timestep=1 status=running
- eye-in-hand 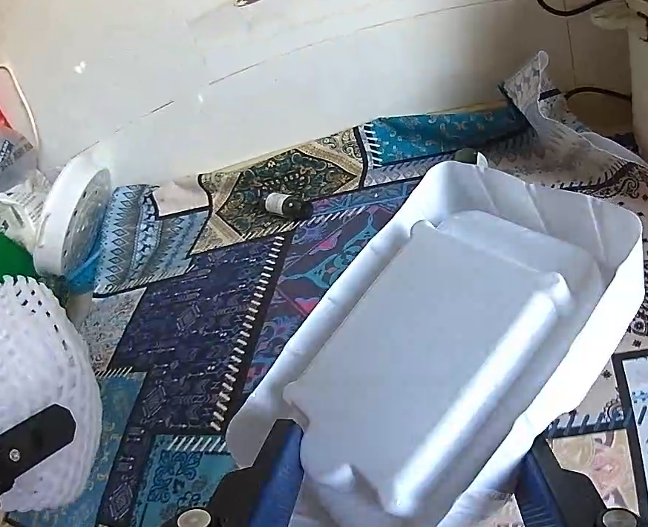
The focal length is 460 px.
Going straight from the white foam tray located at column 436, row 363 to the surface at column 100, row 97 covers 0.653 meters.
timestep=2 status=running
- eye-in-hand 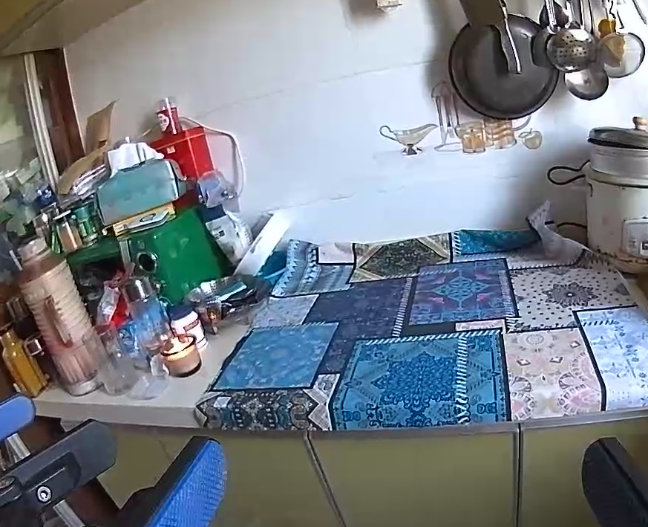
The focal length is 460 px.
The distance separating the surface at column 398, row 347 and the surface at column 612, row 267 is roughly 0.459 meters.
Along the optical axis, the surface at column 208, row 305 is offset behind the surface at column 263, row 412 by 0.251 meters.
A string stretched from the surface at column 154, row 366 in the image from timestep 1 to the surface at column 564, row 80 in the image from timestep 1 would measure 0.546 meters.
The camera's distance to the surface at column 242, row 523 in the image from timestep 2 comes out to 0.848 meters.
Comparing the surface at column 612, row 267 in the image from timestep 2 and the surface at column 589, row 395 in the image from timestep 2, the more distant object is the surface at column 612, row 267 in the image from timestep 2.
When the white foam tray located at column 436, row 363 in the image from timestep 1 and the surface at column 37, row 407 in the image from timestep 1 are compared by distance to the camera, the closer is the white foam tray located at column 436, row 363 in the image from timestep 1.
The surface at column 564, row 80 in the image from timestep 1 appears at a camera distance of 0.440 meters.
